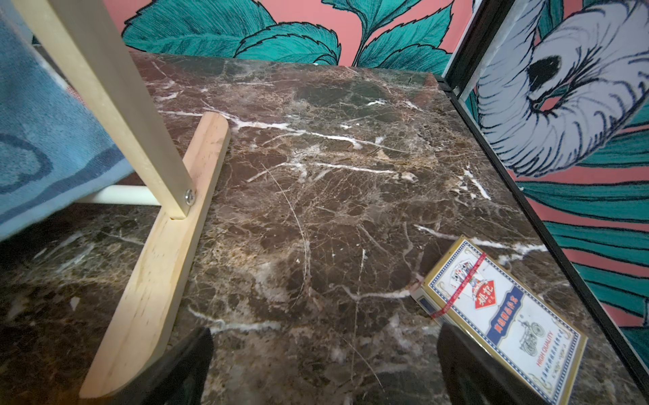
**Question:** How much space is there between your fingertips and the small printed box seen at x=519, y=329?
**Answer:** 5.0 inches

